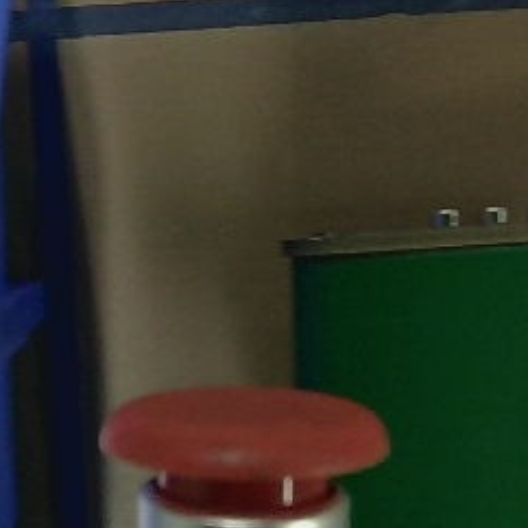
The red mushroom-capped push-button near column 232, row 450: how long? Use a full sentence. A ruler laid along the red mushroom-capped push-button near column 232, row 450 would read about 0.046 metres.
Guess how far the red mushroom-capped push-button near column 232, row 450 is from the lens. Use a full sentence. In this image, the depth of the red mushroom-capped push-button near column 232, row 450 is roughly 0.158 metres.
